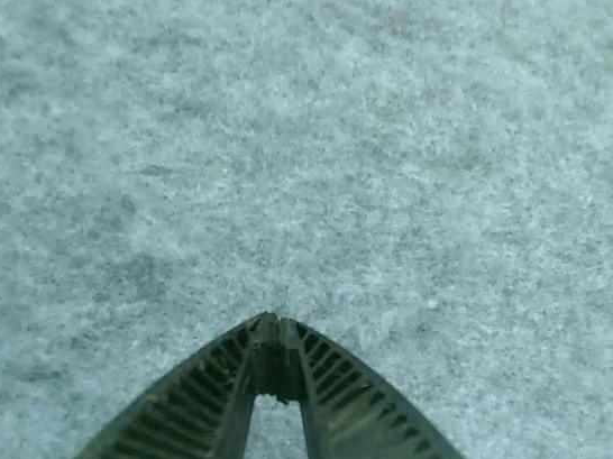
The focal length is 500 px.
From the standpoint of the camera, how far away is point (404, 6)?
166mm

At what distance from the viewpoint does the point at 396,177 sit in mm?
154

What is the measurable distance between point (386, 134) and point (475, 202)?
35 mm

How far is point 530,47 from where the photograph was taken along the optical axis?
17.2 cm

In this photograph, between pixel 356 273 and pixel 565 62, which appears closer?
pixel 356 273

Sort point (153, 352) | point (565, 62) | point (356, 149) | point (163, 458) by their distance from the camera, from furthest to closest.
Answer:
point (565, 62), point (356, 149), point (153, 352), point (163, 458)

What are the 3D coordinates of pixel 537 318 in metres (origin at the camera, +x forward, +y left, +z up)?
(0.154, -0.070, -0.027)

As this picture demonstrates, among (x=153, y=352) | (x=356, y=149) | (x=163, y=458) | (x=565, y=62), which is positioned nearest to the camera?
(x=163, y=458)

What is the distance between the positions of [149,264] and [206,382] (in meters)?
0.05

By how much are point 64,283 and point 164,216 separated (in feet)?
0.10

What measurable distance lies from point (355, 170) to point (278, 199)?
0.082ft

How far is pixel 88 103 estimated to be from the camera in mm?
140

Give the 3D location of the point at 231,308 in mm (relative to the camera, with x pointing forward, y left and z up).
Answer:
(137, 20, -21)

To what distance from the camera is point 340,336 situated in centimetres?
14.2

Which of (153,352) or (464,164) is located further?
(464,164)

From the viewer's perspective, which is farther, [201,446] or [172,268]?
[172,268]

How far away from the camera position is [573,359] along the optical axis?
6.04 inches

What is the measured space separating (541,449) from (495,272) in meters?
0.05

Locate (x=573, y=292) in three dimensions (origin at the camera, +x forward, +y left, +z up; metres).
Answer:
(0.157, -0.083, -0.020)

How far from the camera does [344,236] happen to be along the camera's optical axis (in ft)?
0.48

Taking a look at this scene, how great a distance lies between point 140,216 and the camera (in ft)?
0.45

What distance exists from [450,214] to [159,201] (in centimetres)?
8.6

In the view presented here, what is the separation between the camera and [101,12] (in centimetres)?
14.6
